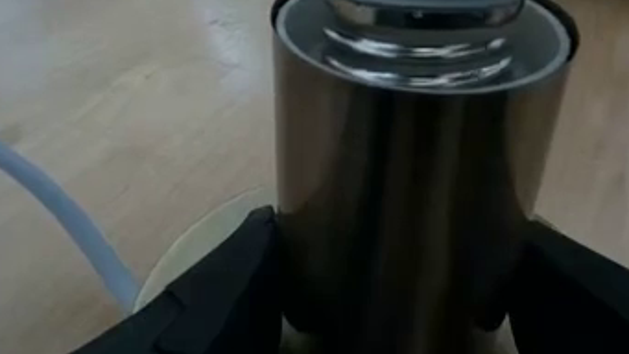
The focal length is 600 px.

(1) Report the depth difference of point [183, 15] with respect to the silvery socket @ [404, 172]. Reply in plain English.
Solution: From the viewpoint, point [183, 15] is farther than the silvery socket @ [404, 172] by approximately 19.1 cm.
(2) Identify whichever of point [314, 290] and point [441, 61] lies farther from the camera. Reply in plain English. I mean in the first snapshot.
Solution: Between point [314, 290] and point [441, 61], the object deeper in the scene is point [314, 290].
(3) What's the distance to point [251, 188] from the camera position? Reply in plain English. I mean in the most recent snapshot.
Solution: Point [251, 188] lies at roughly 16.7 cm from the camera.
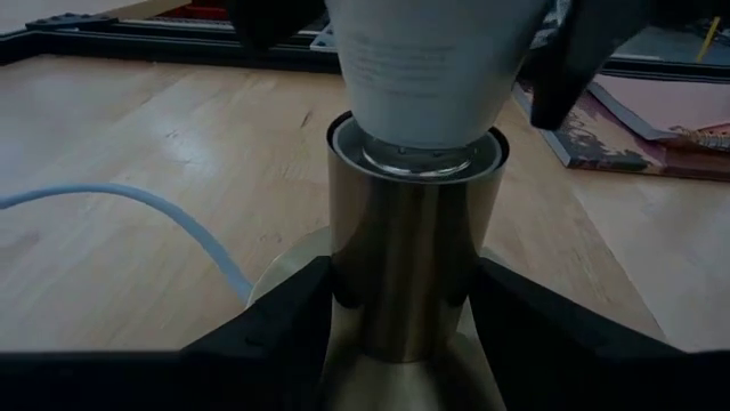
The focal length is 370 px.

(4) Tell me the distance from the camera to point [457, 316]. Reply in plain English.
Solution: Point [457, 316] appears at a camera distance of 11.0 cm.
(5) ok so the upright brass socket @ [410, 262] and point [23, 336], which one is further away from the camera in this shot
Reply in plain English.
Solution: Between the upright brass socket @ [410, 262] and point [23, 336], the greater distance from the camera belongs to point [23, 336].
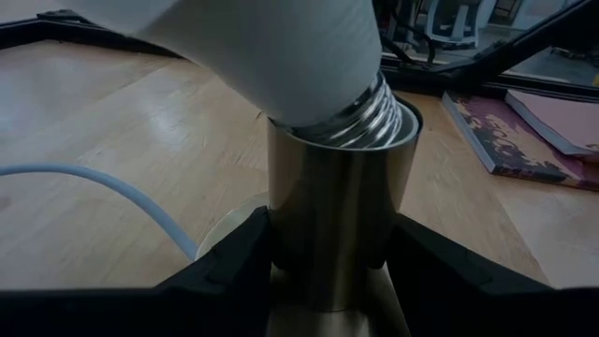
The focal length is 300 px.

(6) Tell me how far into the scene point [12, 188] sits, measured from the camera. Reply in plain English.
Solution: From the viewpoint of this photo, point [12, 188] is 15.3 cm away.
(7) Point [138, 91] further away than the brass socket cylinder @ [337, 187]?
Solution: yes
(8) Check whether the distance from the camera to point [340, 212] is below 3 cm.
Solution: no
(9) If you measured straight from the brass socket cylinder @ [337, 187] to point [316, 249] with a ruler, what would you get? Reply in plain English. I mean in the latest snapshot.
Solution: The real-world distance between the brass socket cylinder @ [337, 187] and point [316, 249] is approximately 2.1 cm.
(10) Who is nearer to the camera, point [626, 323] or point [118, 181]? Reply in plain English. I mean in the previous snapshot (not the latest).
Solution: Of point [626, 323] and point [118, 181], the one in front from the camera's view is point [626, 323].
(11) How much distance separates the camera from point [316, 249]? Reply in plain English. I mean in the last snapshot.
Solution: The distance between the lens and point [316, 249] is 7.9 cm.
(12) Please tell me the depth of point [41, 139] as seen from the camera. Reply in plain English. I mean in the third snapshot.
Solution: By my estimate, point [41, 139] is 19.3 cm from the camera.
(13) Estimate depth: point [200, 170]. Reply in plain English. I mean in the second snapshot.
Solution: Looking through the camera, point [200, 170] is about 21.0 cm away.
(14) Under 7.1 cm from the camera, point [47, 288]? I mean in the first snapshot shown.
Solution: no
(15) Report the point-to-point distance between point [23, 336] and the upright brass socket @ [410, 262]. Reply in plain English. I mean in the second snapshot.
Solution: Going straight from point [23, 336] to the upright brass socket @ [410, 262] covers 13.5 cm.
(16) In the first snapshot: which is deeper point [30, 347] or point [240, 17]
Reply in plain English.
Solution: Between point [30, 347] and point [240, 17], the object deeper in the scene is point [240, 17].
